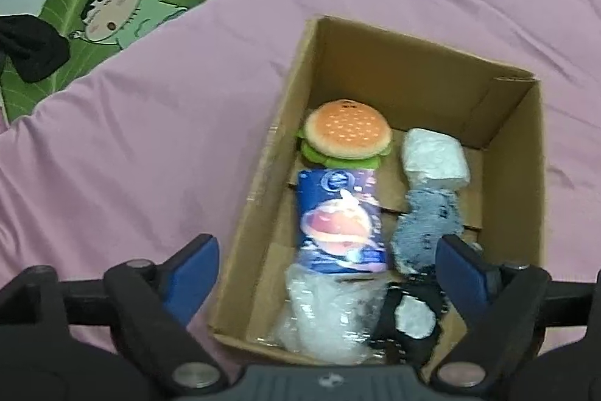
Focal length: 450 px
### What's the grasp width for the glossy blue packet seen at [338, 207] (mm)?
The glossy blue packet seen at [338, 207]: about 51 mm.

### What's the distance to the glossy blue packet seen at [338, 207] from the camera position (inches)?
Somewhere near 11.1 in.

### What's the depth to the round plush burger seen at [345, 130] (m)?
0.306 m, roughly.

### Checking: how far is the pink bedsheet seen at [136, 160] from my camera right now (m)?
Estimated at 0.306 m.

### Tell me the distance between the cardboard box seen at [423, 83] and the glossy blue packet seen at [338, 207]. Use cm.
I get 10.2 cm.

